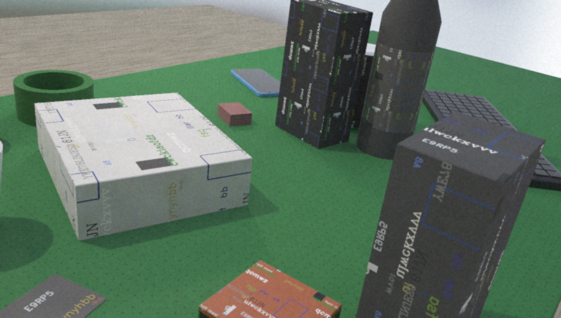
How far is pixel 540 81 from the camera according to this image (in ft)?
4.02

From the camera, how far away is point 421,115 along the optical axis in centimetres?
88.5

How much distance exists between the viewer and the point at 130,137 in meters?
0.53

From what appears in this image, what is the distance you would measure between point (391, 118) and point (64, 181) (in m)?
0.41

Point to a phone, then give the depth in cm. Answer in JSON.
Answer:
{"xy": [258, 81], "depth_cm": 92.0}

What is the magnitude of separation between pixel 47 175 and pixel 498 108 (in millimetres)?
803

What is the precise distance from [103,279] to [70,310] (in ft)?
0.13

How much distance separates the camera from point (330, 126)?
0.70 metres

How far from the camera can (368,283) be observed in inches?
13.59

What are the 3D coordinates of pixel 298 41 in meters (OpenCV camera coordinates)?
(0.025, -0.159, 0.686)

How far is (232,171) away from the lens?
1.685 feet

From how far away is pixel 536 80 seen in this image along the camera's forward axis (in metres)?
1.23

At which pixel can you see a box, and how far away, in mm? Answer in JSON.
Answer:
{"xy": [321, 70], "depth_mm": 664}

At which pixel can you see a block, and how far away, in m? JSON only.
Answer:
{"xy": [234, 114], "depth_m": 0.733}

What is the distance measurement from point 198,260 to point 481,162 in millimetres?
262

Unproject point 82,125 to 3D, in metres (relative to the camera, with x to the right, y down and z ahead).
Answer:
(-0.211, -0.036, 0.541)

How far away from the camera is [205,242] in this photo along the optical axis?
1.559 ft

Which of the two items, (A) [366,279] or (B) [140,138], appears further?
(B) [140,138]

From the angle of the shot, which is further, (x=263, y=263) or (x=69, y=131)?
(x=69, y=131)

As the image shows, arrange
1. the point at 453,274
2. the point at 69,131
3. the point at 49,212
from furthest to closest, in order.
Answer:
the point at 69,131
the point at 49,212
the point at 453,274
